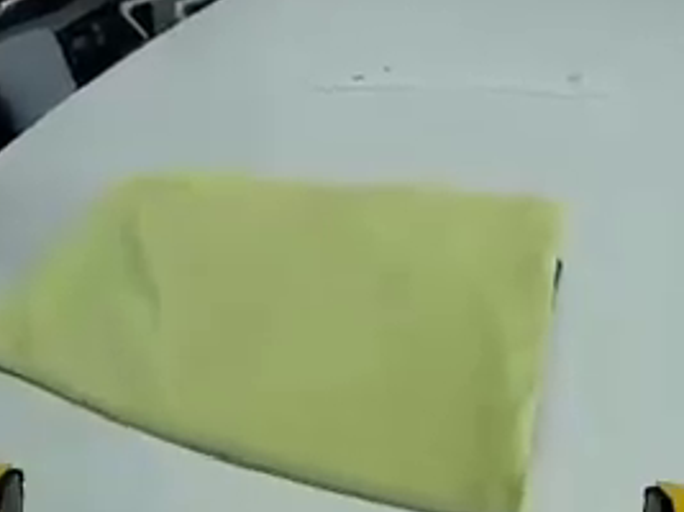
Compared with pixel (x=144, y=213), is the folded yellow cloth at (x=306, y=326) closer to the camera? Yes.
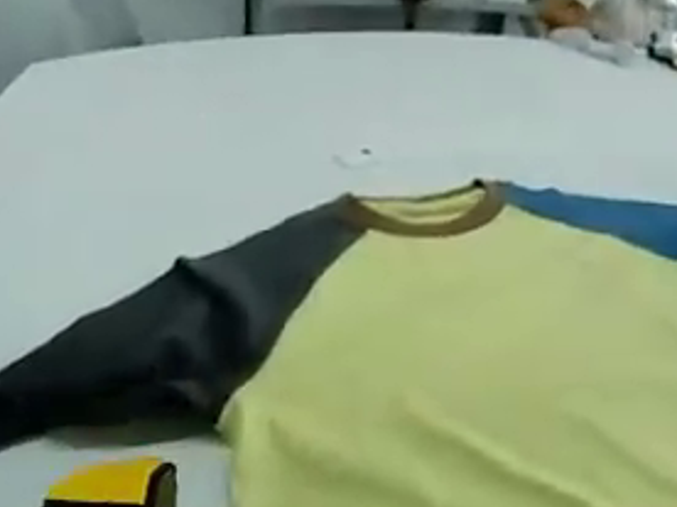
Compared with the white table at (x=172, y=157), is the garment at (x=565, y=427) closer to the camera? Yes.
